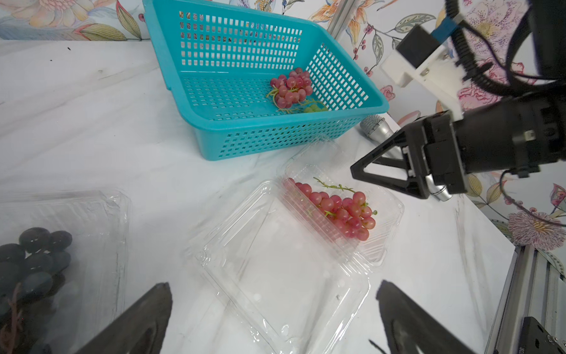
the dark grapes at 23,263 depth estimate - 0.16 meters
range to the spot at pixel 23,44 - 0.30 meters
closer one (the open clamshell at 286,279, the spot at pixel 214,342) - the spot at pixel 214,342
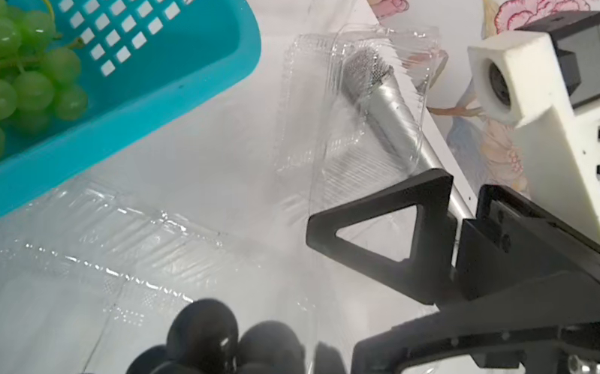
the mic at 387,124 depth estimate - 0.50 meters
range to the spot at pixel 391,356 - 0.18 meters
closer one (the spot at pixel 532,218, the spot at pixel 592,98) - the spot at pixel 592,98
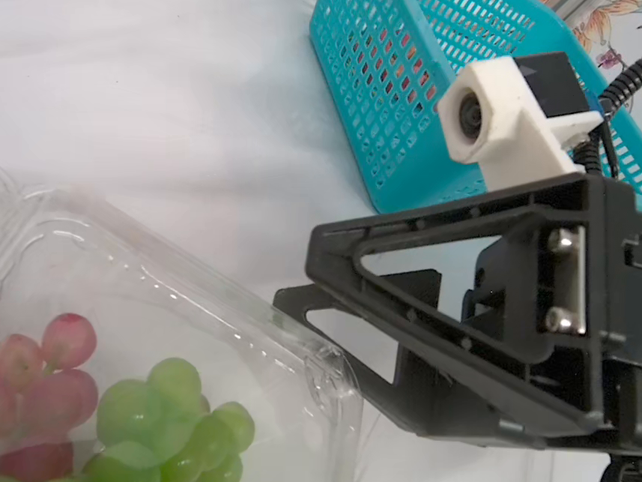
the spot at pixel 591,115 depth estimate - 0.19 meters
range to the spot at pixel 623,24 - 0.71 meters
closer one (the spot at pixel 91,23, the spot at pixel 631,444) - the spot at pixel 631,444
